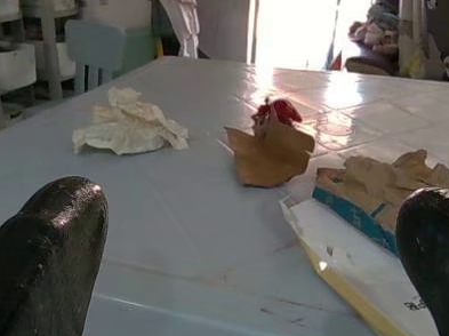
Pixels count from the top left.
How much jaw opening does the brown paper seen at (270, 158) require? [cm] 8
How far into the scene is the brown paper seen at (270, 158), counting from the camera? [cm] 48
